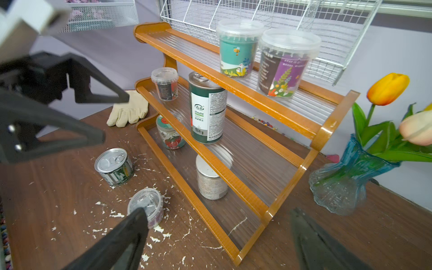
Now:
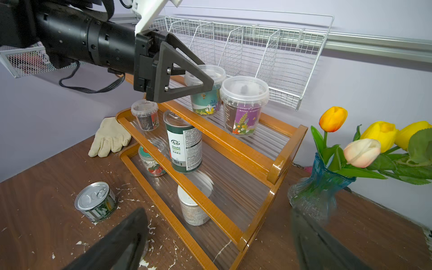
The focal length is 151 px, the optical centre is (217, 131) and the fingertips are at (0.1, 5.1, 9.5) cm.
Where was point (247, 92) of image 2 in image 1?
[294, 41]
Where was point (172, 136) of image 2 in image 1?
[197, 99]
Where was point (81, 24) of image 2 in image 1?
out of view
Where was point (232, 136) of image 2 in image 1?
[267, 98]
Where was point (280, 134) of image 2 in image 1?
[323, 101]
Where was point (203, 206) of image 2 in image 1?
[225, 177]
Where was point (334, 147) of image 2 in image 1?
[384, 123]
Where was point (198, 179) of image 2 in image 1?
[217, 151]
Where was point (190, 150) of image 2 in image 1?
[213, 118]
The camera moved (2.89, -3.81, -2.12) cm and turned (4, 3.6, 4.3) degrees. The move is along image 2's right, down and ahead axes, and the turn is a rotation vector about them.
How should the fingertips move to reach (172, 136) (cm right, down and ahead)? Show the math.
Same point in image 1: (197, 99)
Lens distortion: small, but non-square pixels can throw off triangulation
Depth: about 28.2 cm
Right of the camera: about -8.3 cm
Down from the camera: about 0.8 cm
From the fingertips = (right, down, depth) - fingertips = (-8.3, 0.8, 28.2) - (0.1, 5.1, 9.5) = (-8.4, -4.3, 18.7) cm
If I closed now, would that point be between the fingertips? no
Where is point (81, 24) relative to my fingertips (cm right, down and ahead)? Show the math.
Same point in image 1: out of view, so can't triangulate
Depth: about 16.0 cm
Right of the camera: about -14.4 cm
Down from the camera: about -10.6 cm
From the fingertips = (right, down, depth) - fingertips = (-14.4, -10.6, 16.0) - (0.1, 5.1, 9.5) = (-14.5, -15.7, 6.5) cm
If I closed now, would that point be between the fingertips? no
